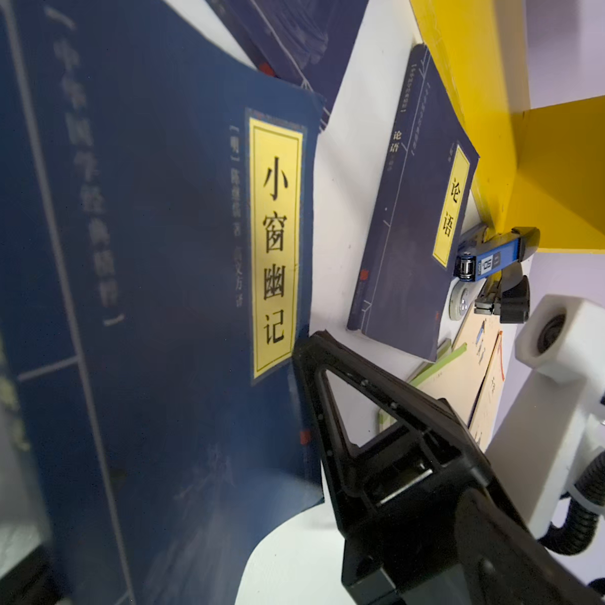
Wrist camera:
To line up with the dark navy book at [122, 154], the gripper must shift left.
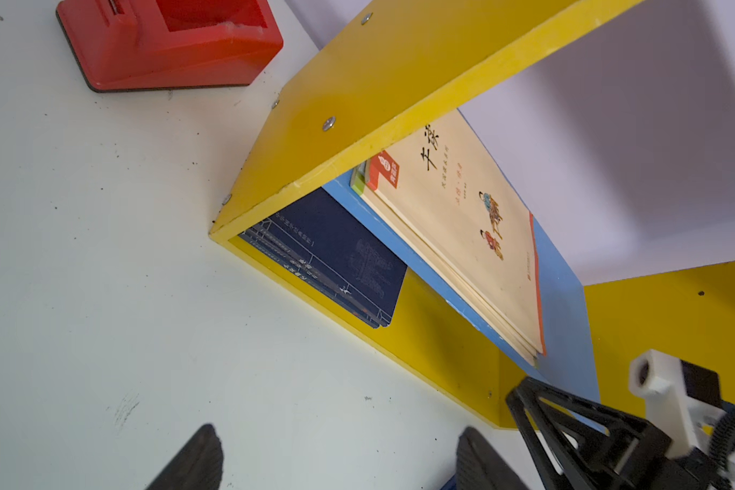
To line up with the red tape dispenser at [169, 37], the gripper must shift left.
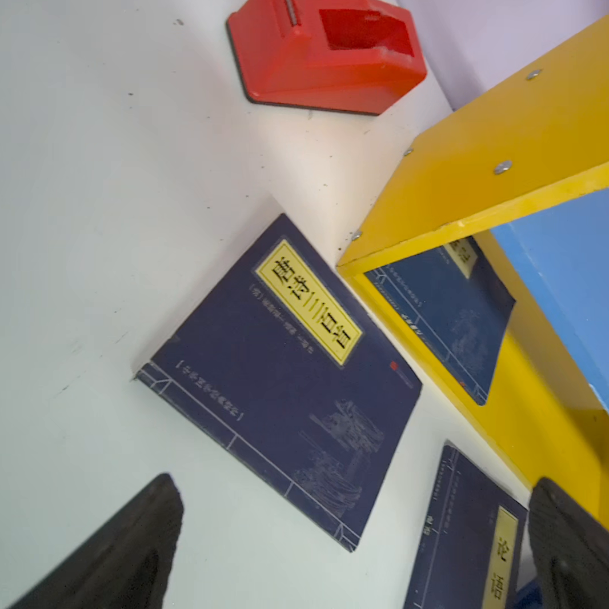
To line up with the red tape dispenser at [322, 50], the gripper must shift left.
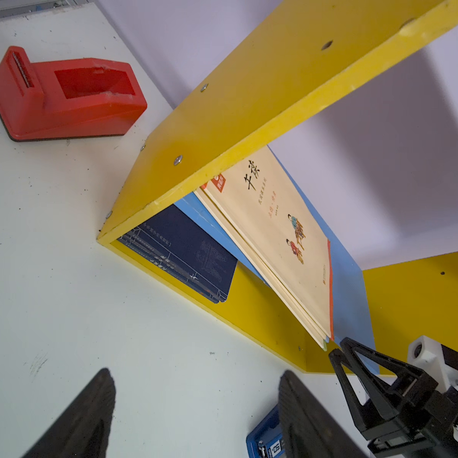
To line up with the red tape dispenser at [43, 99], the gripper must shift left.
